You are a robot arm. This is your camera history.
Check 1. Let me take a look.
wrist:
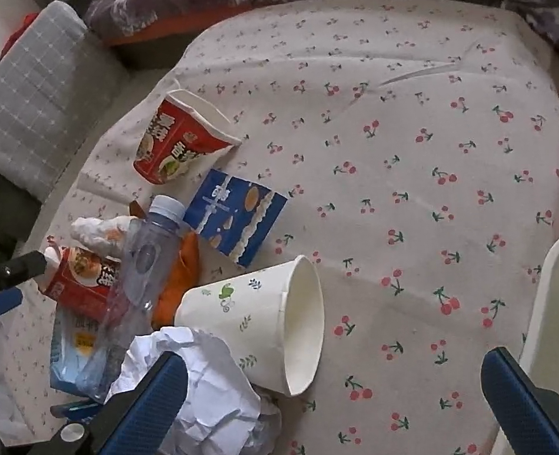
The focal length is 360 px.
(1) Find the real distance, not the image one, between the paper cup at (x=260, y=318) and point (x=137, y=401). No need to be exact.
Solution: Around 11 cm, point to point.
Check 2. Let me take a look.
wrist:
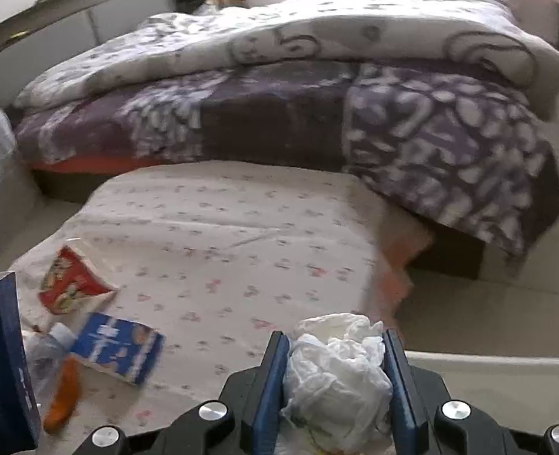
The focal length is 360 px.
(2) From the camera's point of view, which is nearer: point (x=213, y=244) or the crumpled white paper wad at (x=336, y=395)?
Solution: The crumpled white paper wad at (x=336, y=395), it seems.
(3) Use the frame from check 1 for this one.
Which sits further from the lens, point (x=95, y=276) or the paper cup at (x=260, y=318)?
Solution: Point (x=95, y=276) is the farther one.
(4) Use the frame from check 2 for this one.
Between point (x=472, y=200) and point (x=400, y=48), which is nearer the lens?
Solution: Point (x=472, y=200) is closer to the camera.
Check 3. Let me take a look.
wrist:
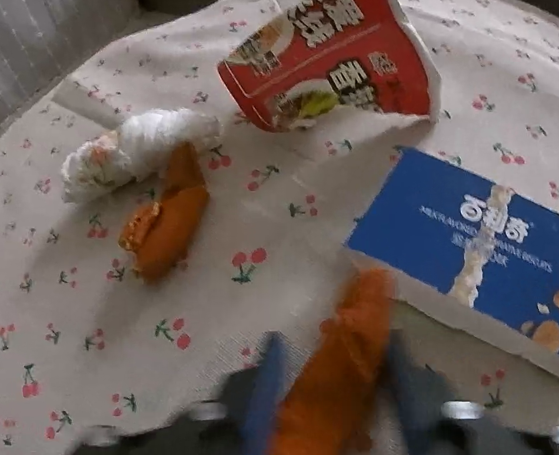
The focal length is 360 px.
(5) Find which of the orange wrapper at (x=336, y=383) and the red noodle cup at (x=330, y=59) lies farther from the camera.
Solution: The red noodle cup is the more distant one.
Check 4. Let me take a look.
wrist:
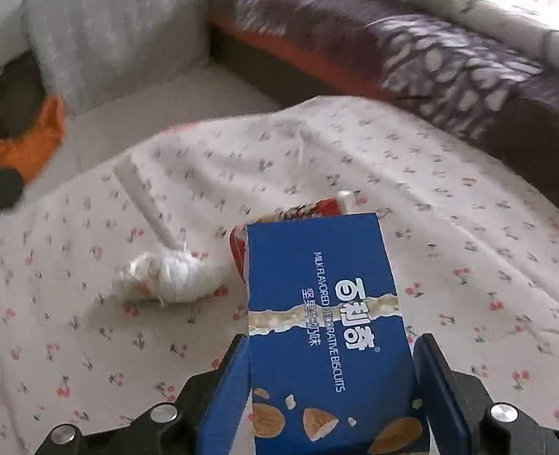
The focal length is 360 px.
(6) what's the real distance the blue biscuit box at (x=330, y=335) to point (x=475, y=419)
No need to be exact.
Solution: Close to 6 cm.
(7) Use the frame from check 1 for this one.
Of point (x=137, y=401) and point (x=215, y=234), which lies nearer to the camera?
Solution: Going with point (x=137, y=401).
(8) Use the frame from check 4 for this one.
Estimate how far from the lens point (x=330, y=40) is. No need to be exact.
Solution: Estimated at 65 cm.
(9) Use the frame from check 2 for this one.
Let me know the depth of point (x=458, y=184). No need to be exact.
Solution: I'd say 42 cm.
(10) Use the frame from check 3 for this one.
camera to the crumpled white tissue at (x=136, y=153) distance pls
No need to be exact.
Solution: About 16 cm from the camera.
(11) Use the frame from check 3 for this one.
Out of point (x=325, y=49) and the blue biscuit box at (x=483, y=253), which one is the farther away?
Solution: Point (x=325, y=49) lies farther out.
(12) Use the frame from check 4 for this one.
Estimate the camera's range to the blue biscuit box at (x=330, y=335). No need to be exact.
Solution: Somewhere near 11 cm.
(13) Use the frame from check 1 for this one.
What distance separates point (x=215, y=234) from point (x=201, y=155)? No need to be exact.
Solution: Approximately 13 cm.
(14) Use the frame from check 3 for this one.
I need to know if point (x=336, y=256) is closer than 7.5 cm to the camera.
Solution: no
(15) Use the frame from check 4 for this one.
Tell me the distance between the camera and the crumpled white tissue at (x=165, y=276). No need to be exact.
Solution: It's 26 cm away.
